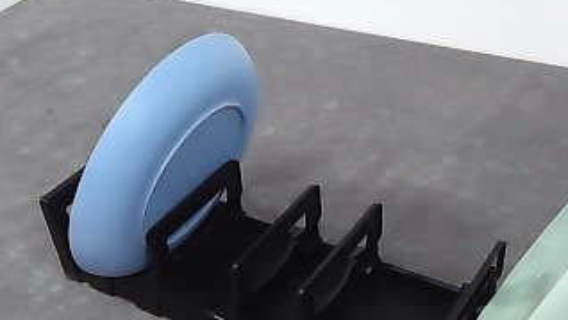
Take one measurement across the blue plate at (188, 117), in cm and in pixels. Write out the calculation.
Physical span ≈ 18.6 cm
Opposite edges: (71, 254), (248, 54)
Span in the image = √((248 − 71)² + (254 − 54)²) = 267 px
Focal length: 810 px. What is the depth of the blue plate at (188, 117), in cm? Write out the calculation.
Depth = focal length × physical span / span in the image = 810 × 18.6 / 267 = 56.4 cm
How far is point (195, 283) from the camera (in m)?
0.609
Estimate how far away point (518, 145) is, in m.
0.734
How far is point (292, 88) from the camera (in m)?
0.856
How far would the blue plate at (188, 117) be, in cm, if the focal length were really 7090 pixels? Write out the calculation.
Depth = focal length × physical span / span in the image = 7090 × 18.6 / 267 = 493.9 cm
